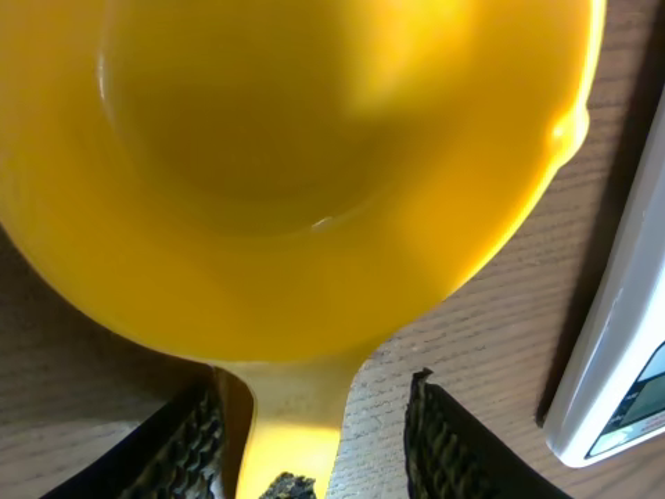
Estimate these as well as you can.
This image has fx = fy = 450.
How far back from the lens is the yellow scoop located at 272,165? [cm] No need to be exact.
7 cm.
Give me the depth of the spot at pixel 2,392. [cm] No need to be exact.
8 cm.
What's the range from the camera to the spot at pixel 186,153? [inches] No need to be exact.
3 in.
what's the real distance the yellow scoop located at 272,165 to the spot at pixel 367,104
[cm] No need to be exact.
2 cm.
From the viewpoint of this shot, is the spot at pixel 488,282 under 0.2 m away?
Yes.
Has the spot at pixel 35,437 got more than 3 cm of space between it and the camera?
Yes.
